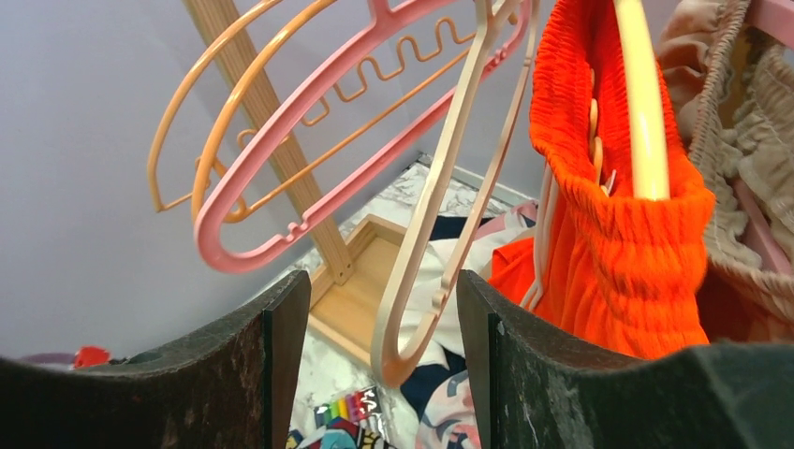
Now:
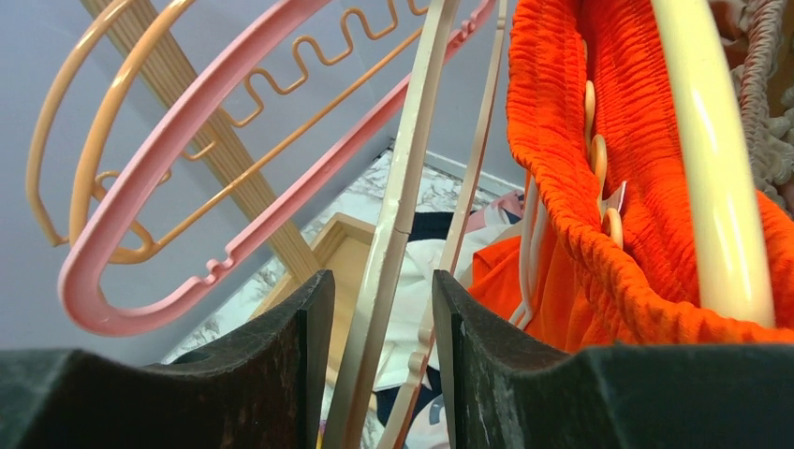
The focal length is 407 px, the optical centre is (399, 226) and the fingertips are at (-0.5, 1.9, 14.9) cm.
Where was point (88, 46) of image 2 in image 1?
[200, 69]
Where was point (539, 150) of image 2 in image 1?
[553, 143]
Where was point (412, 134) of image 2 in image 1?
[451, 135]
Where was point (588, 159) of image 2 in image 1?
[589, 154]
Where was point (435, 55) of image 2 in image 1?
[475, 74]
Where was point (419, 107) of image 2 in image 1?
[459, 113]
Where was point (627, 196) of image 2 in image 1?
[617, 182]
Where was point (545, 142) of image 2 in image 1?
[557, 139]
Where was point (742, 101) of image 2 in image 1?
[698, 114]
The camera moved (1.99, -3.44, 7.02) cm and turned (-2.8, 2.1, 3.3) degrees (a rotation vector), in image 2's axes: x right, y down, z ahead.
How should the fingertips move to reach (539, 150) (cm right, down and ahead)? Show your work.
In image 1: (553, 143)
Lens distortion: small
Corrected for the turn = (553, 143) rotated by (2.8, -2.1, -3.3) degrees = (532, 115)
Disparity in y = 115 − 150 = -35 px
Pixels from centre = 115 − 226 = -111 px
Depth = (focal length × move down − pixels from centre × move ahead) / disparity = (407 × (-3.44) − (-111) × 7.02) / (-35) = (-1400.08 − (-779.22)) / (-35) = -620.86 / (-35) = 17.7 cm
Right of the camera = (x − centre x) × depth / focal length = (539 − 399) × 17.7 / 407 = 6.1 cm
Down from the camera = (y − centre y) × depth / focal length = (150 − 226) × 17.7 / 407 = -3.3 cm
Offset = (right, down, depth) − fingertips = (6.1, -3.3, 17.7) − (-0.5, 1.9, 14.9) = (6.6, -5.2, 2.8) cm
If I closed now, would that point be between the fingertips? no
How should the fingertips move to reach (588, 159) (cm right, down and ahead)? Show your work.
In image 1: (589, 154)
Lens distortion: small
Corrected for the turn = (589, 154) rotated by (2.8, -2.1, -3.3) degrees = (568, 124)
Disparity in y = 124 − 159 = -35 px
Pixels from centre = 124 − 226 = -102 px
Depth = (focal length × move down − pixels from centre × move ahead) / disparity = (407 × (-3.44) − (-102) × 7.02) / (-35) = (-1400.08 − (-716.04)) / (-35) = -684.04 / (-35) = 19.5 cm
Right of the camera = (x − centre x) × depth / focal length = (588 − 399) × 19.5 / 407 = 9.1 cm
Down from the camera = (y − centre y) × depth / focal length = (159 − 226) × 19.5 / 407 = -3.2 cm
Offset = (right, down, depth) − fingertips = (9.1, -3.2, 19.5) − (-0.5, 1.9, 14.9) = (9.6, -5.1, 4.6) cm
If I closed now, would that point be between the fingertips? no
